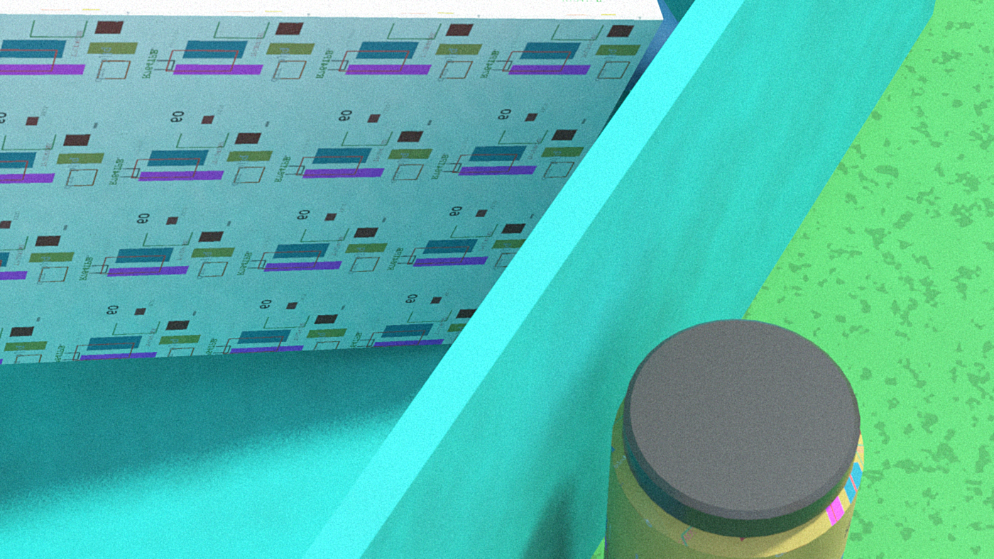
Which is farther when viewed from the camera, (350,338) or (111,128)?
(350,338)

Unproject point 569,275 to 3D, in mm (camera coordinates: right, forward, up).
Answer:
(21, 716, 1)

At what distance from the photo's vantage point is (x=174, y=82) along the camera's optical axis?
76.4 cm

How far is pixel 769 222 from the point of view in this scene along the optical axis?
0.932 m

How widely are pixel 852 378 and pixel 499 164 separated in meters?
0.185

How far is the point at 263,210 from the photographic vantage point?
83.6cm

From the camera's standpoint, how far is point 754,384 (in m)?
0.762

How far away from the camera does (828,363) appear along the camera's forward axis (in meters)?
0.766

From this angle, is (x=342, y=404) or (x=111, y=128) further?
(x=342, y=404)

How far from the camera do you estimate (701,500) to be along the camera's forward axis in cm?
73.8

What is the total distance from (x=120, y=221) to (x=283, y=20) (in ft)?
0.362

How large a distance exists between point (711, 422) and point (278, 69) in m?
0.174

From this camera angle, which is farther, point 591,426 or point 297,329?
point 297,329

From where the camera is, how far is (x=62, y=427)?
92.9 cm

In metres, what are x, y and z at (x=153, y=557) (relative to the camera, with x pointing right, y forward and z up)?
(-0.125, 0.896, -0.101)

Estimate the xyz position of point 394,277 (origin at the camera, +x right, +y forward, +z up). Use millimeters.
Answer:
(-37, 893, 1)

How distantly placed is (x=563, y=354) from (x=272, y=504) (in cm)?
20.1

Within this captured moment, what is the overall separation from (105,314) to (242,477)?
89 mm

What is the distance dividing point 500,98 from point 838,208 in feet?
0.746

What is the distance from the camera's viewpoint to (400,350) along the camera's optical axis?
94.8 centimetres

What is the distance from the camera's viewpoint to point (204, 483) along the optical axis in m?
0.914
